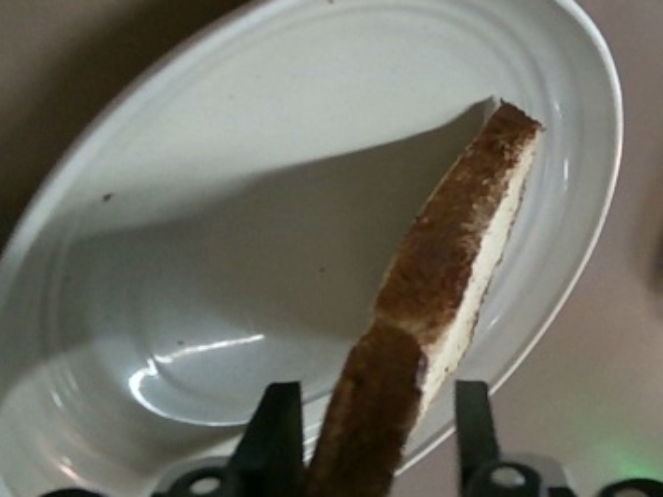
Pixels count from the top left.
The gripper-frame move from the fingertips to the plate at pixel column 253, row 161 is 3.3 centimetres left, 5.8 centimetres up and 2.0 centimetres forward.
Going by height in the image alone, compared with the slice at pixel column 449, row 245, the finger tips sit lower.
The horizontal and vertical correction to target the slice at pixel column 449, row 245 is 1.6 centimetres right and 3.8 centimetres up.
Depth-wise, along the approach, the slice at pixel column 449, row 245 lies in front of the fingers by 1.7 centimetres.
